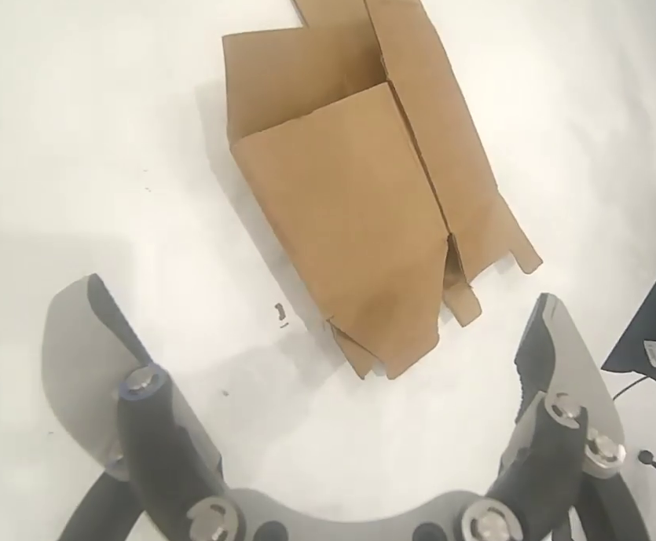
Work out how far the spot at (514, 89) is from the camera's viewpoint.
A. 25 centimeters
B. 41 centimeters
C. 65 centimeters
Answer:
A
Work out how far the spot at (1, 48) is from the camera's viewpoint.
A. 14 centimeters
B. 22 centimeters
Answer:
A
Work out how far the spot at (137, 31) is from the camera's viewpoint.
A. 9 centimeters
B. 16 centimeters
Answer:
B
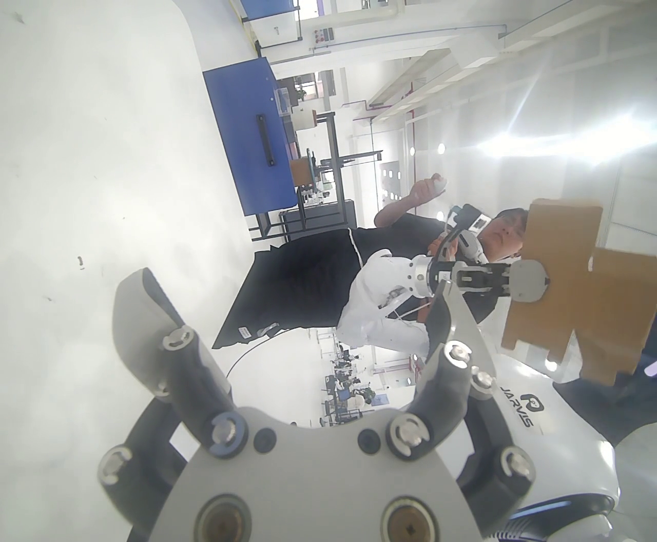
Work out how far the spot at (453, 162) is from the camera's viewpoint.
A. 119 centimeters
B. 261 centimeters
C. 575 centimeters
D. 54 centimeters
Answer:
C
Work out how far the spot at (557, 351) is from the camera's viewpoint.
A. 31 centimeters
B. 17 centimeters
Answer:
A
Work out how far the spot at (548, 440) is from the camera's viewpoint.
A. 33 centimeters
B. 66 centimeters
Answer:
A
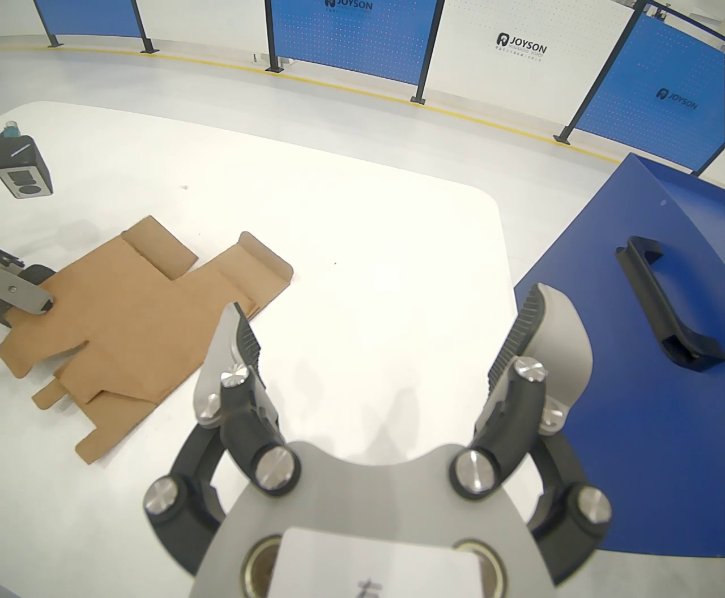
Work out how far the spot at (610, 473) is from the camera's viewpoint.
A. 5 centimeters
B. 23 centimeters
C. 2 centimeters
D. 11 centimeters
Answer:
B
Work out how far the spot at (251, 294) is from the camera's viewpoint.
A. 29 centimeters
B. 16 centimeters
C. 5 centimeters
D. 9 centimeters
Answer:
A
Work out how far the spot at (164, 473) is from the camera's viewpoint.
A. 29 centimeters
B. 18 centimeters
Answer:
B
